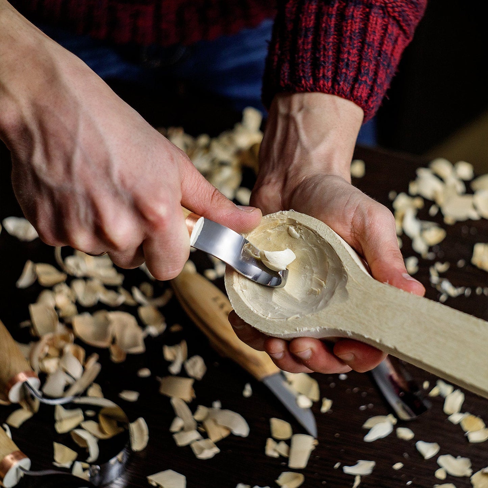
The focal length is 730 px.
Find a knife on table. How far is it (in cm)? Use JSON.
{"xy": [229, 344], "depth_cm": 53.3}
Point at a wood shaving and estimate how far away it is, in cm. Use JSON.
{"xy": [177, 387], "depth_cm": 52.9}
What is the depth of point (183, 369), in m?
0.54
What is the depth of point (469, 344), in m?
0.41
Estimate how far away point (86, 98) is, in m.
0.43
